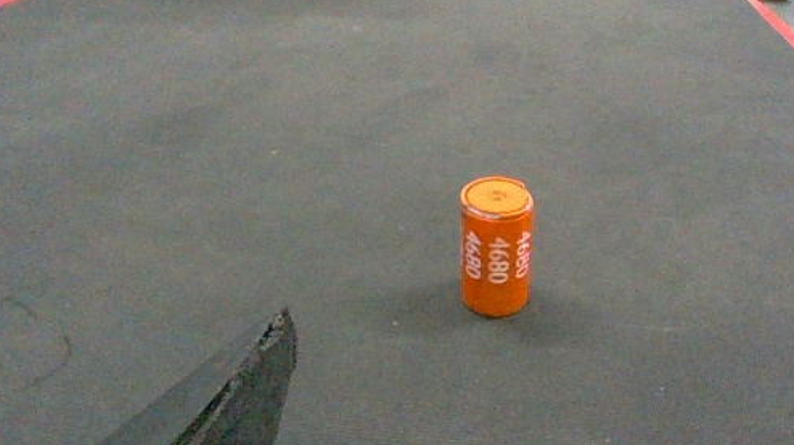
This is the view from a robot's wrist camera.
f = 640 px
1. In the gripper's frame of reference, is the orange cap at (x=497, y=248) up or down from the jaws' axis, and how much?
16.1 cm down
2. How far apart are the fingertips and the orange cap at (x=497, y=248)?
28.9 cm
